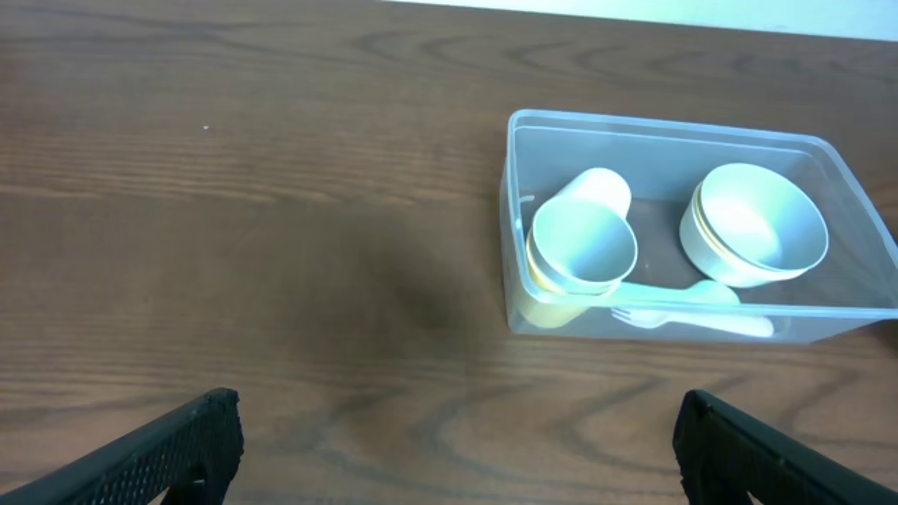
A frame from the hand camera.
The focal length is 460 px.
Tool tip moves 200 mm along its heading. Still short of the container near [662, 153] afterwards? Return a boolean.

True

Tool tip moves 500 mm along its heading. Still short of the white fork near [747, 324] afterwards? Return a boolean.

False

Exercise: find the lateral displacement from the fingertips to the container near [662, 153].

20.1 cm right.

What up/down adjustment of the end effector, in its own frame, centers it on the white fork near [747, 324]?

14.0 cm down.

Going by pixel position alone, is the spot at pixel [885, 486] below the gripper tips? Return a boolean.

True.

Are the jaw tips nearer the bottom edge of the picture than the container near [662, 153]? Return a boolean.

True.

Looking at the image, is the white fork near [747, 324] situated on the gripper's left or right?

Right.

